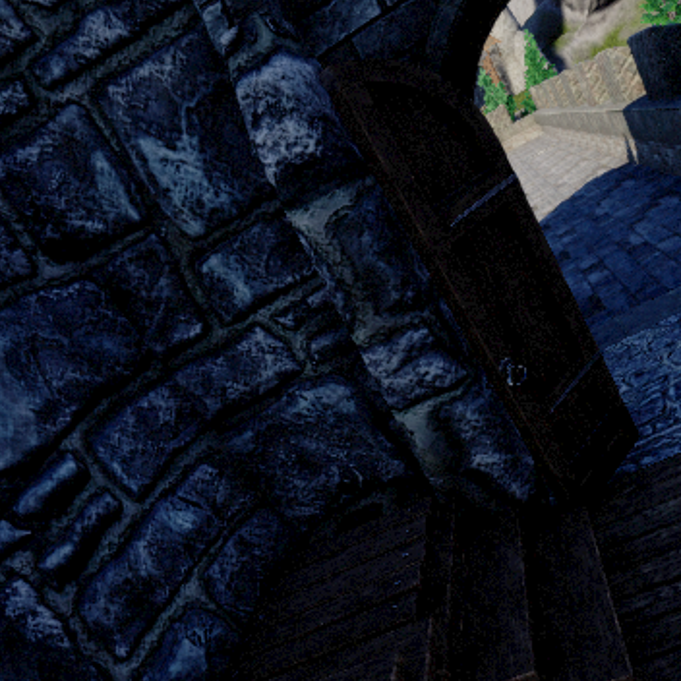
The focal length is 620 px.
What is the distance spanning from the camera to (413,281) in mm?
3119

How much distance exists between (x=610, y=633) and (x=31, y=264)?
10.4 ft

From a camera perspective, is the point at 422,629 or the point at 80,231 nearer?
the point at 422,629

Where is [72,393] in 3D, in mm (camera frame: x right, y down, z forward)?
(-1213, 277, 3156)

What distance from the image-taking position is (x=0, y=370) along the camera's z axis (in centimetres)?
290

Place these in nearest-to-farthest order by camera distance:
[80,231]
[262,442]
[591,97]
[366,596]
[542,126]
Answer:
1. [366,596]
2. [80,231]
3. [262,442]
4. [591,97]
5. [542,126]

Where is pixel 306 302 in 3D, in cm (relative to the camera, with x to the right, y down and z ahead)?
(-15, -18, 347)

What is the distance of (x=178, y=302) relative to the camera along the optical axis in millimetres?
3607

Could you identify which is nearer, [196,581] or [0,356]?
[0,356]

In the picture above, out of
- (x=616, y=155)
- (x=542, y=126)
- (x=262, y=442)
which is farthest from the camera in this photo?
(x=542, y=126)

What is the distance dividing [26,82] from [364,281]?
1.84 metres

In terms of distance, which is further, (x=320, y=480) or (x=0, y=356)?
(x=320, y=480)

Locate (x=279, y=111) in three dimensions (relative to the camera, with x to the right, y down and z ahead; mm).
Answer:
(-232, -988, 2964)

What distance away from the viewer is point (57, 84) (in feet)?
11.1

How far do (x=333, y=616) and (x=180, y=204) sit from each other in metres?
2.19

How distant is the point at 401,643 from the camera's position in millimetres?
2279

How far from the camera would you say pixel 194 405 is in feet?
12.1

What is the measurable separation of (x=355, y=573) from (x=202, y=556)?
81 centimetres

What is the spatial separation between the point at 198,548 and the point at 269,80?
2.27 metres

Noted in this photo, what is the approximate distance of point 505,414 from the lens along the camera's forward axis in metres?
3.52

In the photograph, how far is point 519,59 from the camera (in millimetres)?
57334

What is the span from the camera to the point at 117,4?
3.20 metres

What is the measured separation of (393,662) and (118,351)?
7.38 ft
